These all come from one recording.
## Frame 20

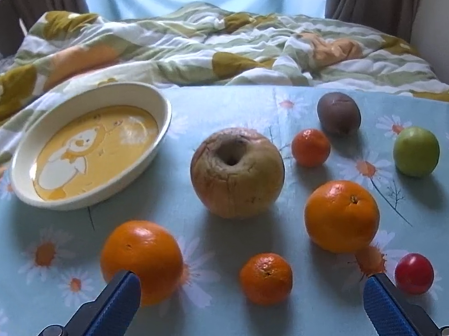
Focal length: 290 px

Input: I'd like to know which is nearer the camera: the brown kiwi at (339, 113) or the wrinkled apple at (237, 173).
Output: wrinkled apple
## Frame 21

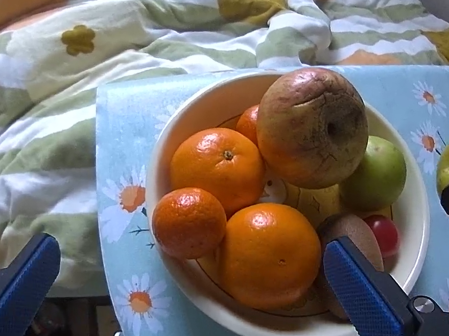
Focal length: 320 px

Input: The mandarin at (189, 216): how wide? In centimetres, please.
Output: 3.7
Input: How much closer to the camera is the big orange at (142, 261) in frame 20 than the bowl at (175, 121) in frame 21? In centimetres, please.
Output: 4.9
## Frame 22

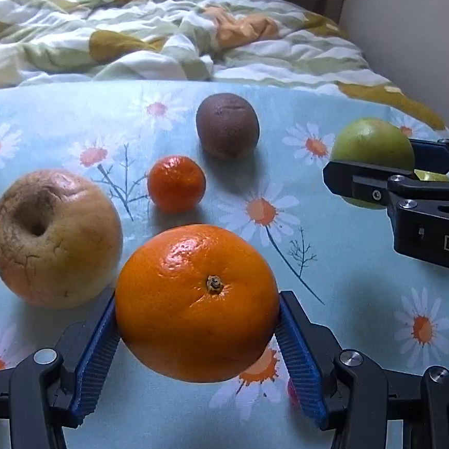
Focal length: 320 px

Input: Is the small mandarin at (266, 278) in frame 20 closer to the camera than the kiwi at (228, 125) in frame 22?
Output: yes
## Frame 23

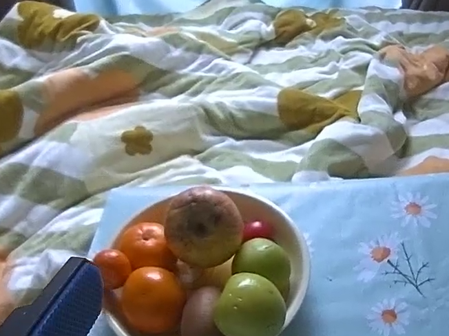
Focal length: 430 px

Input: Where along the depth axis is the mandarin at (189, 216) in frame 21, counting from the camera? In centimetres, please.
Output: 14.8
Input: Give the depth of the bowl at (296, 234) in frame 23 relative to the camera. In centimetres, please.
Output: 40.0
